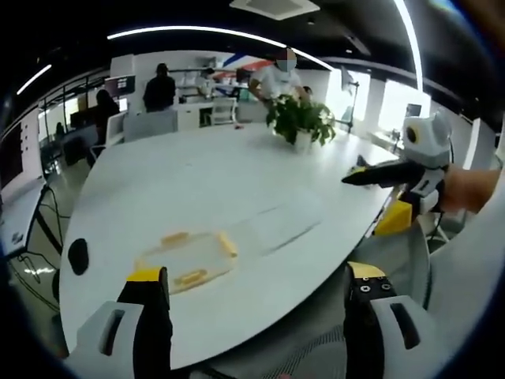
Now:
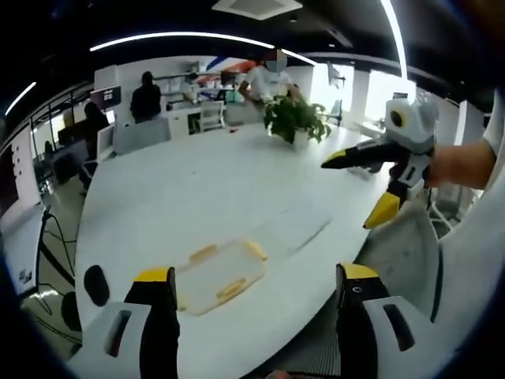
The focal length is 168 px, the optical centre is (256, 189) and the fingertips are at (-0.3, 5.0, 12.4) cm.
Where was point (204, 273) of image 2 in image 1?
[173, 259]
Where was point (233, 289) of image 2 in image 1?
[193, 278]
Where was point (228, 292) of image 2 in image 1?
[187, 280]
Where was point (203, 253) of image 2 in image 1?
[174, 239]
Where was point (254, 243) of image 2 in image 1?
[226, 238]
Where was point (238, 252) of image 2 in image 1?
[210, 244]
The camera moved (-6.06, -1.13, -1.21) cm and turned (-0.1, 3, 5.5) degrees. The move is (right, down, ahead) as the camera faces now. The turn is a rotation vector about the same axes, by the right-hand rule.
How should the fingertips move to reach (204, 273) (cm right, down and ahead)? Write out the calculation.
Same point in image 1: (173, 259)
Lens distortion: too large to triangulate
Estimated depth: about 28.2 cm
Right of the camera: about -10.0 cm
Down from the camera: about 16.1 cm
Offset = (right, down, depth) - fingertips = (-10.0, 16.1, 28.2) - (-0.3, 5.0, 12.4) = (-9.7, 11.1, 15.8) cm
Between the fingers? no
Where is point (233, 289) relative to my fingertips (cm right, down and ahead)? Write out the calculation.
Same point in image 1: (193, 278)
Lens distortion: too large to triangulate
Estimated depth: about 24.0 cm
Right of the camera: about -3.7 cm
Down from the camera: about 16.5 cm
Offset = (right, down, depth) - fingertips = (-3.7, 16.5, 24.0) - (-0.3, 5.0, 12.4) = (-3.4, 11.5, 11.6) cm
Between the fingers? no
